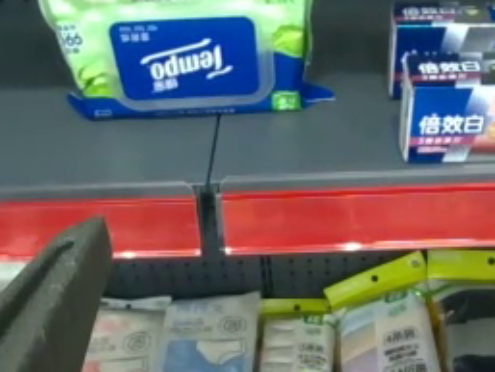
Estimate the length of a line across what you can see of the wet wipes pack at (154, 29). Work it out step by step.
Real size ~ 16.3 cm
Opposite edges: (57, 33), (309, 25)
Apparent size = sqrt((309 - 57)**2 + (33 - 25)**2) = 252 px
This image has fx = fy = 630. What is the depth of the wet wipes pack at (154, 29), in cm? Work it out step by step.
Depth = focal length * real size / apparent size = 630 * 16.3 / 252 = 40.8 cm
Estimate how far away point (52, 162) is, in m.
0.414
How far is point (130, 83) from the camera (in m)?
0.427
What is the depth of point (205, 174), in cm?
39.7
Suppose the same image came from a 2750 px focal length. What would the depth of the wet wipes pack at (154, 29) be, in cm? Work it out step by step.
Depth = focal length * real size / apparent size = 2750 * 16.3 / 252 = 177.9 cm
